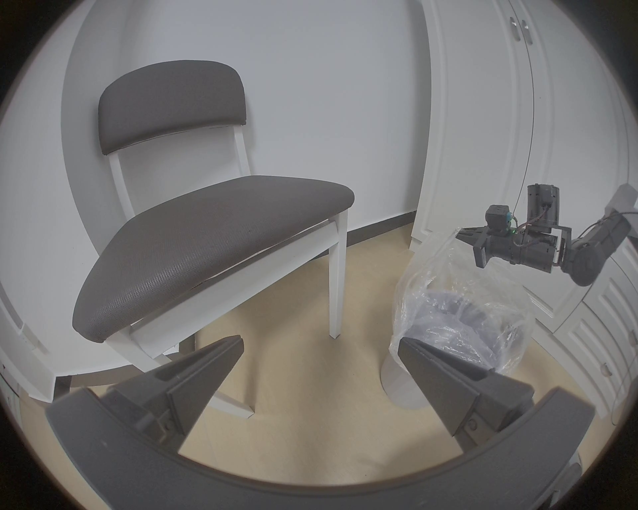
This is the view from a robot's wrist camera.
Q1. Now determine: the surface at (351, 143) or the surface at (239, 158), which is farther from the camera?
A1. surface at (351, 143)

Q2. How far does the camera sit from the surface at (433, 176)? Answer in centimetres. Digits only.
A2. 60.6

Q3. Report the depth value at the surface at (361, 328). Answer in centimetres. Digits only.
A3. 52.5

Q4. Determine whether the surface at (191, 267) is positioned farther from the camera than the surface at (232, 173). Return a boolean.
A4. False

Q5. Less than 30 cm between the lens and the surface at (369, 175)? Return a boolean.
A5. False

